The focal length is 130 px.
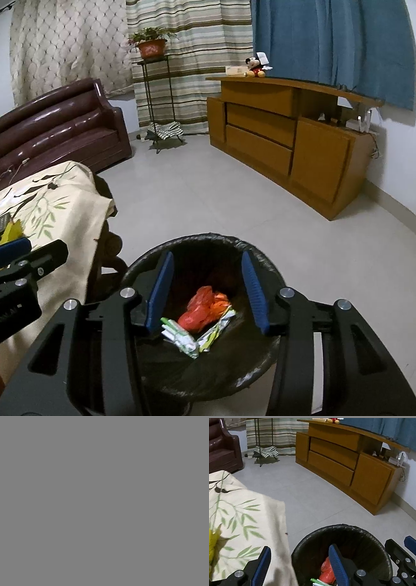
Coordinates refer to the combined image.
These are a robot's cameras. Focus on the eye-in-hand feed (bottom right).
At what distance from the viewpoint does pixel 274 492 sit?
127.2 centimetres

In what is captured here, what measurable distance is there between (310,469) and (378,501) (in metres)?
0.977

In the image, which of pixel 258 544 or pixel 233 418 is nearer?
pixel 258 544

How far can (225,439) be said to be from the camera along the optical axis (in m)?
1.439

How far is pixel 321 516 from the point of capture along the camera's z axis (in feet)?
3.488

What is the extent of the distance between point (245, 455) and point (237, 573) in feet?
8.362

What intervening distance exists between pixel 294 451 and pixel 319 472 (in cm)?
86.5

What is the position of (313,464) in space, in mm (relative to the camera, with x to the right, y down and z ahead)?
(21, -489, 1590)

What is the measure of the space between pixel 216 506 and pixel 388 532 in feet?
3.999

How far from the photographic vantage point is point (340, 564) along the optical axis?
8.3cm

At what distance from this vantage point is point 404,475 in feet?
3.585

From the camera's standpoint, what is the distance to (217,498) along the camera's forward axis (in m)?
0.219

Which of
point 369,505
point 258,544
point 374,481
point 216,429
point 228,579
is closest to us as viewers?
point 228,579

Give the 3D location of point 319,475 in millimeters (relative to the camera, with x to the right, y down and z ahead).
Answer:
(89, -336, 1612)

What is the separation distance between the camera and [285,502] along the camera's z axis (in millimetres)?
1158

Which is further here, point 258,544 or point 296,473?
point 296,473

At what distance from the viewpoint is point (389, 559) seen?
0.820 ft
